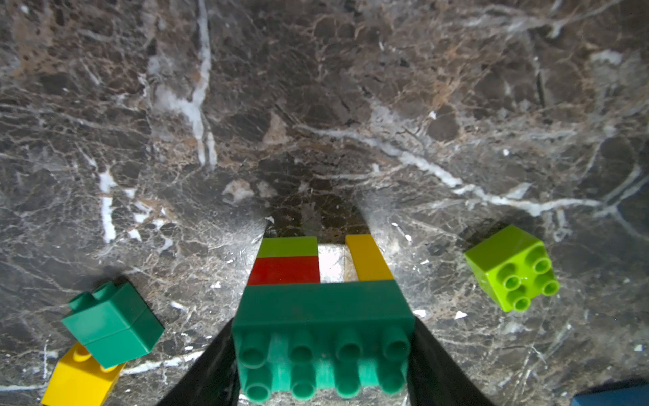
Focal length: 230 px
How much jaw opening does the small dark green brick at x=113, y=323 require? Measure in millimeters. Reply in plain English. The span of the small dark green brick at x=113, y=323 from edge to edge is 25 millimeters.
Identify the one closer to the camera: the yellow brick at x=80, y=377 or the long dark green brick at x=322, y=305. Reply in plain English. Weighing the yellow brick at x=80, y=377 against the long dark green brick at x=322, y=305 for camera distance, the nearer is the long dark green brick.
